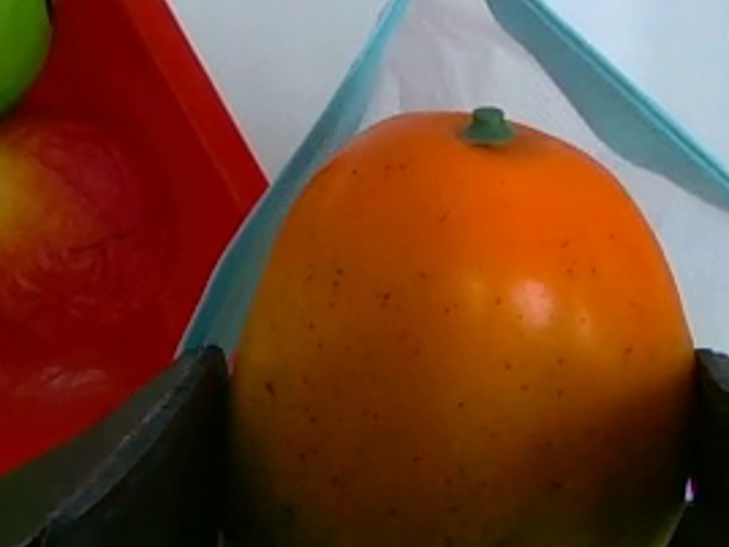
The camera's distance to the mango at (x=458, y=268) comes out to 12 cm.
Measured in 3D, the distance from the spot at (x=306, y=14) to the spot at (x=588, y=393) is 33 cm.
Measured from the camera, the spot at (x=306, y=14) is 43 cm away.
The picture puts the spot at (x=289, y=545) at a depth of 13 cm.
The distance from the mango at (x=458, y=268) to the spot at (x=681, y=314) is 3 cm.
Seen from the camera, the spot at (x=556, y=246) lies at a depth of 12 cm.
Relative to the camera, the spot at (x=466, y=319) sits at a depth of 12 cm.
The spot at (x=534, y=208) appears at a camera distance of 12 cm.
